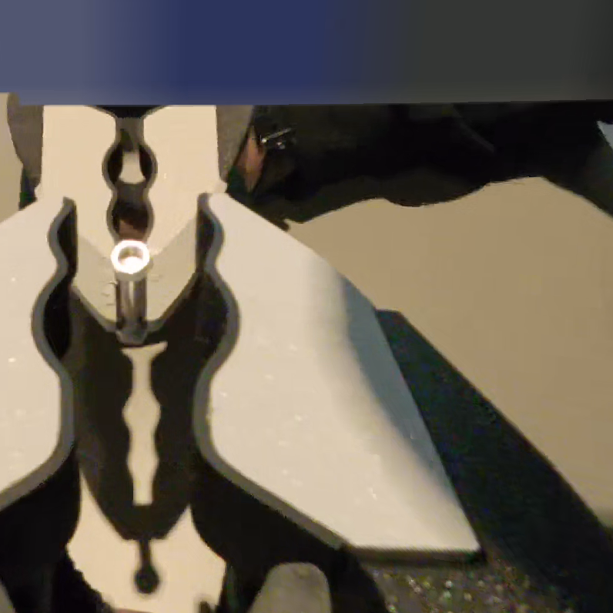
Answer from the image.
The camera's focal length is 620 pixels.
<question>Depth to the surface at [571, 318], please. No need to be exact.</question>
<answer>About 36 centimeters from the camera.</answer>
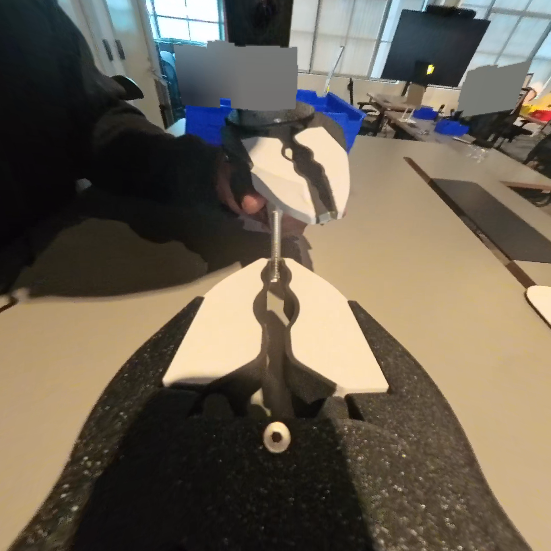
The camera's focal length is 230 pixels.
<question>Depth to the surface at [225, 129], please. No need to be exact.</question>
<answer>About 19 centimeters from the camera.</answer>
